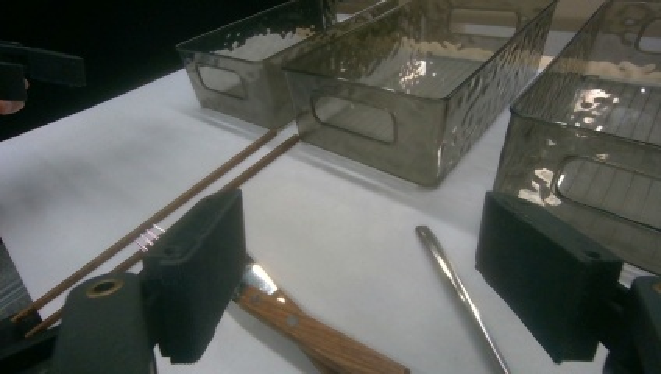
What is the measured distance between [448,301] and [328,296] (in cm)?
7.0

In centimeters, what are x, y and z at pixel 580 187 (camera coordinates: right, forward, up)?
(17.8, 23.9, -0.1)

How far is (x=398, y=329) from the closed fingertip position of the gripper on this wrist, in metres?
0.105

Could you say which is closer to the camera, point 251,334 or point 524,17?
point 251,334

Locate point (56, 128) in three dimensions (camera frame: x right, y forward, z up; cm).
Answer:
(-35.5, 43.7, 7.6)

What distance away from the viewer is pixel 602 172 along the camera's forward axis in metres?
0.251

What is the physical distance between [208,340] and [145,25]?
641 mm

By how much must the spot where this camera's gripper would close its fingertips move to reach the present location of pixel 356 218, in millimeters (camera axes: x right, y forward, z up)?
(11, 139, -17)

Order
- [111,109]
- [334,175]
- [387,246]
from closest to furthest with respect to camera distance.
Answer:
[387,246]
[334,175]
[111,109]

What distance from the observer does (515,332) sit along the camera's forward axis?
17.5 centimetres

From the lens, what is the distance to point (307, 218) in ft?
0.846

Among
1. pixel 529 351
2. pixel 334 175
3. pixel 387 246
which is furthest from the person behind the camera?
pixel 334 175

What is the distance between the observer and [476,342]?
6.84 inches

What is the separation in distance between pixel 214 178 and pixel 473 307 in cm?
23.6

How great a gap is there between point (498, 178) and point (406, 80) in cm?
23.3

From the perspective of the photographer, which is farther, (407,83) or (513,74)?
(407,83)

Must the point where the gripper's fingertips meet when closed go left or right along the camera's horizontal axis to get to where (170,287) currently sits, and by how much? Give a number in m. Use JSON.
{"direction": "left", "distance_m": 0.039}

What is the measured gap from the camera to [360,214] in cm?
25.5

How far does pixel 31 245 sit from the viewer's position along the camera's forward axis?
0.894 ft

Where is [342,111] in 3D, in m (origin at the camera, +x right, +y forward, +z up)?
(0.013, 0.370, 0.083)

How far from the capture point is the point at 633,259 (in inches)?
7.36

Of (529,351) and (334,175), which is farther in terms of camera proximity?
(334,175)

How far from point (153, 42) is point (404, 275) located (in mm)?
590

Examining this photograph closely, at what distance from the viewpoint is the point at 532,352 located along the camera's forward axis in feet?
0.544

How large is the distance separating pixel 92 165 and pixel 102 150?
32 mm

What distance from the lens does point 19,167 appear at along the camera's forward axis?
372mm

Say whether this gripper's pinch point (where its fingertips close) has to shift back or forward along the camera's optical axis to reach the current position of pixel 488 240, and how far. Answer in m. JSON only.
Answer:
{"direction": "back", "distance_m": 0.019}
